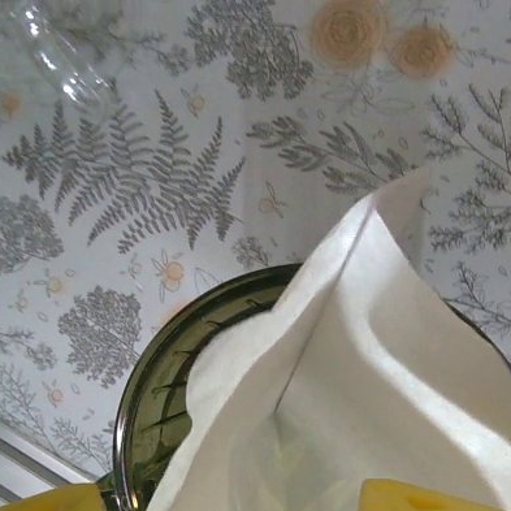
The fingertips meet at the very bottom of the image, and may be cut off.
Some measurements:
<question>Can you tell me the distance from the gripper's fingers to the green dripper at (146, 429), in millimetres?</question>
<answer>About 52 millimetres.</answer>
